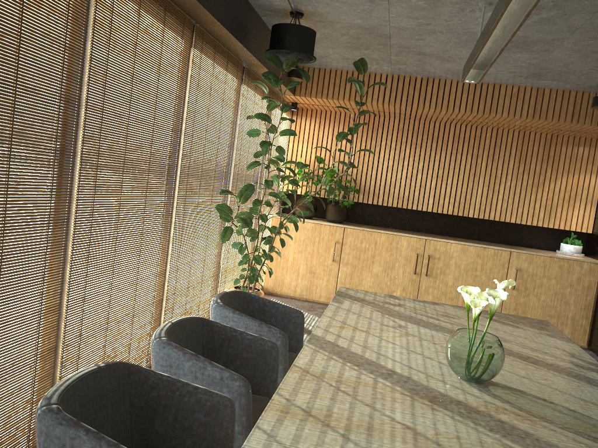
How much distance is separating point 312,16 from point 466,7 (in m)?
1.52

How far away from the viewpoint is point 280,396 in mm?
2177

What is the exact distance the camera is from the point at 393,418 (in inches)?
83.1

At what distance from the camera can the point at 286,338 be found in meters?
3.46

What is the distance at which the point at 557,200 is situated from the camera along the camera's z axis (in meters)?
7.97

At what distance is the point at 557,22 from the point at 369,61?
259cm

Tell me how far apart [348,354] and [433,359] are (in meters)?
0.51

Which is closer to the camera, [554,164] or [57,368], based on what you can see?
[57,368]

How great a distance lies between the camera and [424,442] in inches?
76.3

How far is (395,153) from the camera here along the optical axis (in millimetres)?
8581

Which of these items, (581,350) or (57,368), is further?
(581,350)

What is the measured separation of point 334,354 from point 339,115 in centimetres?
623

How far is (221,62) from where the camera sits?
5153 mm

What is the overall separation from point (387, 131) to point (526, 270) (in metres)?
3.07

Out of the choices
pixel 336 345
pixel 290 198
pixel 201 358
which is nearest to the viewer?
pixel 201 358

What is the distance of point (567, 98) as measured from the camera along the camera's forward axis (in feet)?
22.4

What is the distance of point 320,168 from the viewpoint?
8.41 metres

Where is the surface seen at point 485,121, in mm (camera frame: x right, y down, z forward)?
(2720, -1494, 7551)

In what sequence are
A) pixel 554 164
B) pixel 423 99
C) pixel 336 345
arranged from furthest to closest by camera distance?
pixel 554 164 > pixel 423 99 > pixel 336 345

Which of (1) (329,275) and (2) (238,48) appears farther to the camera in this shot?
(1) (329,275)

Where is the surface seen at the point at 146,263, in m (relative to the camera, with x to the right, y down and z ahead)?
(-1.23, 0.32, 4.17)

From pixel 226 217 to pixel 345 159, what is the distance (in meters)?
3.54

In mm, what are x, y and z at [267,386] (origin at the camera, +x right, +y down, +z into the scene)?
(-192, 1001, 3187)
